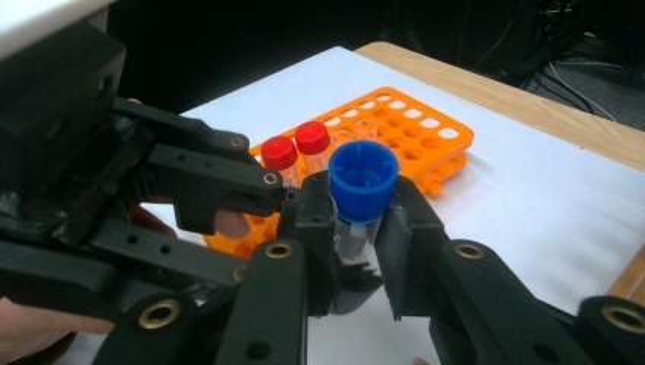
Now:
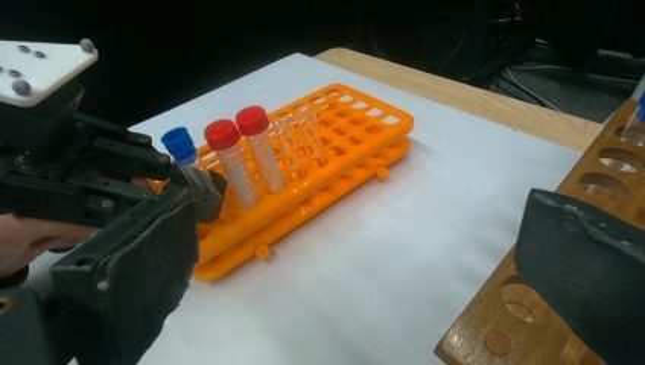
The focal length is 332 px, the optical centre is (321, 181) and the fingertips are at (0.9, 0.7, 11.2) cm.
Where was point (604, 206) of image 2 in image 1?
out of view
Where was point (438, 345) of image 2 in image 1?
out of view
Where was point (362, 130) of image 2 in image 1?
[418, 143]
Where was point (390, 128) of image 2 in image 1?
[448, 143]
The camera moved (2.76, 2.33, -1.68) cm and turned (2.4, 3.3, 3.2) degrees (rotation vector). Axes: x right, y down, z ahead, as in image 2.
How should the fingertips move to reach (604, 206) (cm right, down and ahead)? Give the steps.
In image 1: out of view, so can't triangulate
Estimated depth ≈ 17.1 cm
Right of the camera = (x - centre x) × depth / focal length = (604 - 321) × 17.1 / 332 = 14.6 cm
Down from the camera = (y - centre y) × depth / focal length = (206 - 181) × 17.1 / 332 = 1.3 cm
From the fingertips = (right, down, depth) - fingertips = (14.6, 1.3, 17.1) - (0.9, 0.7, 11.2) = (13.7, 0.6, 5.9) cm
If I closed now, would that point be between the fingertips? no
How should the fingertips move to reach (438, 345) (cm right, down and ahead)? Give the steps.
In image 1: out of view, so can't triangulate
Estimated depth ≈ 13.4 cm
Right of the camera = (x - centre x) × depth / focal length = (438 - 321) × 13.4 / 332 = 4.7 cm
Down from the camera = (y - centre y) × depth / focal length = (345 - 181) × 13.4 / 332 = 6.6 cm
From the fingertips = (right, down, depth) - fingertips = (4.7, 6.6, 13.4) - (0.9, 0.7, 11.2) = (3.8, 5.9, 2.2) cm
If I closed now, would that point be between the fingertips? no
